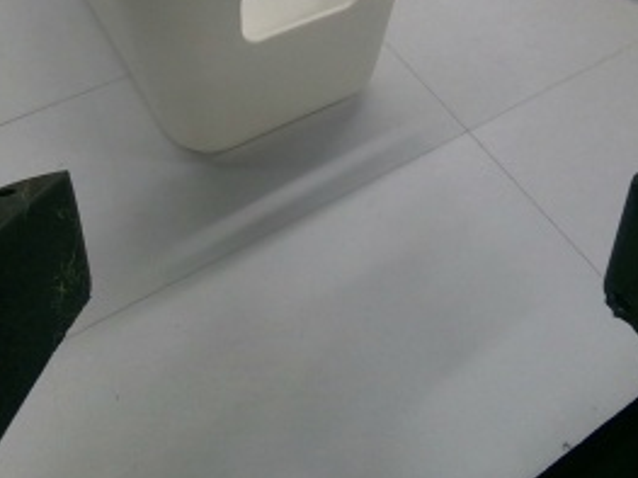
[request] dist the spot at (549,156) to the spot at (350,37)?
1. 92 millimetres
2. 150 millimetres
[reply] 1.
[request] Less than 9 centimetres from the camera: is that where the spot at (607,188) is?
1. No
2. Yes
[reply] 1.
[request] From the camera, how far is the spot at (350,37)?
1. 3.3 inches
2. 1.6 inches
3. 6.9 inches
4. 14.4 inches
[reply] 3.
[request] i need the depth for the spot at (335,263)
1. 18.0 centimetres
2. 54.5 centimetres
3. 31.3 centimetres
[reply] 1.
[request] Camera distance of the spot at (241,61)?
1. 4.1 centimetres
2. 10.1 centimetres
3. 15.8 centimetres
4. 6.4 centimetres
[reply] 3.
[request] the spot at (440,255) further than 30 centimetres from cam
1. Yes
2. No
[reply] 2.
